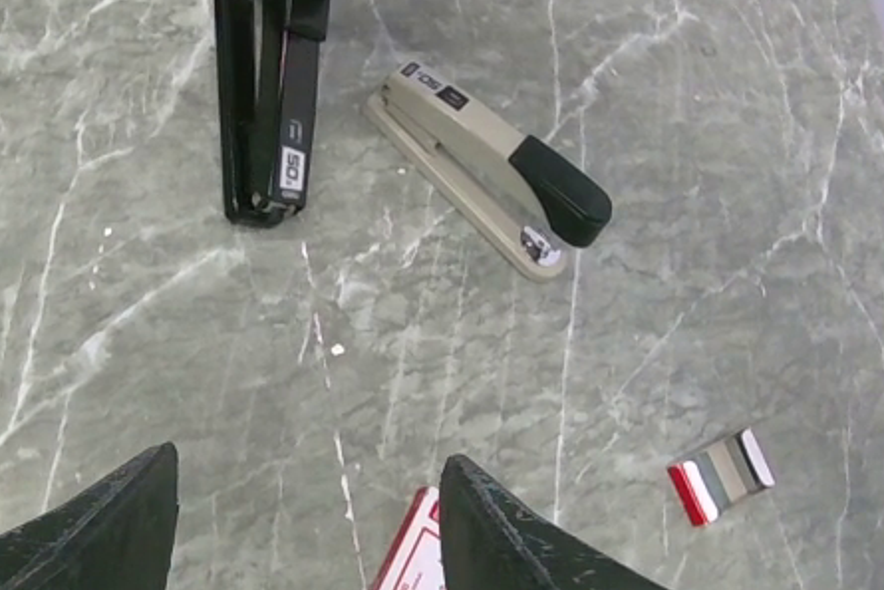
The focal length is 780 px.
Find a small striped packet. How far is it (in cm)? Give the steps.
Position in the image: (722, 475)
Opposite edges: (705, 445), (735, 503)
Apparent span = √((735 - 705)² + (503 - 445)²) = 65 px
Physical span ≈ 4.0 cm
Distance from the camera = focal length · physical span / apparent span = 780 · 4.0 / 65 = 48.0 cm
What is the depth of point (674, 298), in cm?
50.5
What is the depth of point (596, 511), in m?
0.436
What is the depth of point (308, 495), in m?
0.377
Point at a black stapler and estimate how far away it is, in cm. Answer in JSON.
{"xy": [263, 92], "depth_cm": 37.6}
